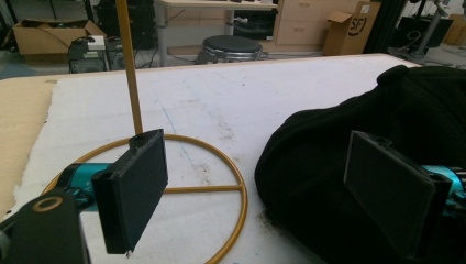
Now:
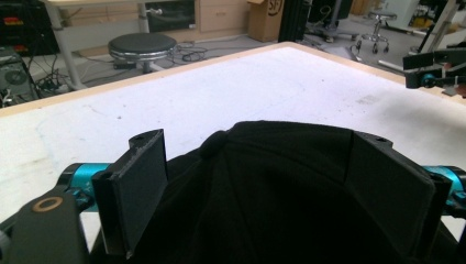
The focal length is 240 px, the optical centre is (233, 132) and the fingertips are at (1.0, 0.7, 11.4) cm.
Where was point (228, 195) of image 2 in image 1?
[425, 95]
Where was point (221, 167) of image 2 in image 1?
[410, 83]
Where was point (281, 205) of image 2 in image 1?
out of view
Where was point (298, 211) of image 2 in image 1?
out of view
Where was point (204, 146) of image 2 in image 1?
[385, 76]
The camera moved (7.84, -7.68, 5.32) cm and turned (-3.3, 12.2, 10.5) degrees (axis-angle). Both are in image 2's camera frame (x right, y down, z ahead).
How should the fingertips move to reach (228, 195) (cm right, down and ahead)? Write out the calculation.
Same point in image 1: (425, 95)
Lens distortion: small
Corrected for the turn = (425, 95) rotated by (3.3, -12.2, -10.5) degrees = (345, 60)
Parallax in y = 60 − 195 = -135 px
Pixels from centre = 60 − 132 = -72 px
Depth = (focal length × move down − pixels from centre × move ahead) ÷ parallax = (240 × (-7.68) − (-72) × 5.32) ÷ (-135) = (-1843.2 − (-383.04)) ÷ (-135) = -1460.16 ÷ (-135) = 10.8 cm
Right of the camera = (x − centre x) × depth ÷ focal length = (228 − 233) × 10.8 ÷ 240 = -0.2 cm
Down from the camera = (y − centre y) × depth ÷ focal length = (195 − 132) × 10.8 ÷ 240 = 2.8 cm
From the fingertips = (right, down, depth) − fingertips = (-0.2, 2.8, 10.8) − (1.0, 0.7, 11.4) = (-1.2, 2.1, -0.6) cm
If I closed now, would that point be between the fingertips? no
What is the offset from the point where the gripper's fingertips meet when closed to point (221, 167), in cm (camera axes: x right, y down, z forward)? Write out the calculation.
Same point in image 1: (410, 83)
Lens distortion: small
Corrected for the turn = (410, 83) rotated by (3.3, -12.2, -10.5) degrees = (332, 51)
Parallax in y = 51 − 167 = -116 px
Pixels from centre = 51 − 132 = -81 px
Depth = (focal length × move down − pixels from centre × move ahead) ÷ parallax = (240 × (-7.68) − (-81) × 5.32) ÷ (-116) = (-1843.2 − (-430.92)) ÷ (-116) = -1412.28 ÷ (-116) = 12.2 cm
Right of the camera = (x − centre x) × depth ÷ focal length = (221 − 233) × 12.2 ÷ 240 = -0.6 cm
Down from the camera = (y − centre y) × depth ÷ focal length = (167 − 132) × 12.2 ÷ 240 = 1.8 cm
From the fingertips = (right, down, depth) − fingertips = (-0.6, 1.8, 12.2) − (1.0, 0.7, 11.4) = (-1.6, 1.1, 0.8) cm
If I closed now, would that point be between the fingertips? maybe
